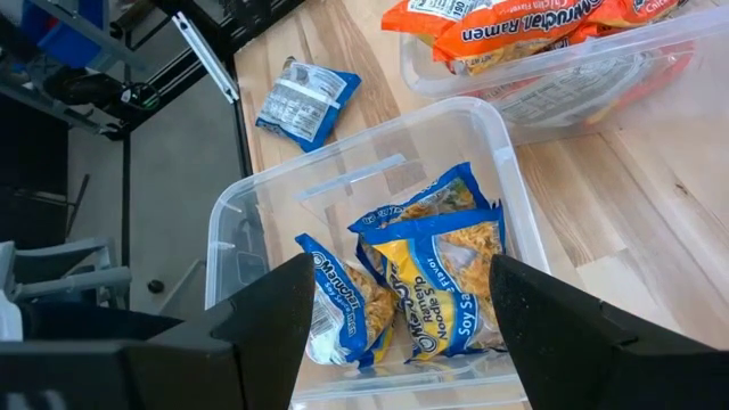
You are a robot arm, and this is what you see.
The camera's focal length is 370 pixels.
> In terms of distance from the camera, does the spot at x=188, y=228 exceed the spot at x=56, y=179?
No.
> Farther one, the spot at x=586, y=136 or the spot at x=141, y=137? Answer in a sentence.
The spot at x=141, y=137 is the more distant one.
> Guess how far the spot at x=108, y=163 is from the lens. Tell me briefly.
Close to 2.40 meters.
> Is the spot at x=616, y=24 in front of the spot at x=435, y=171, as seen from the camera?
Yes.
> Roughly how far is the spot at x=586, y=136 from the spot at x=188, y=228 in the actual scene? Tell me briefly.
1.83 meters or so.
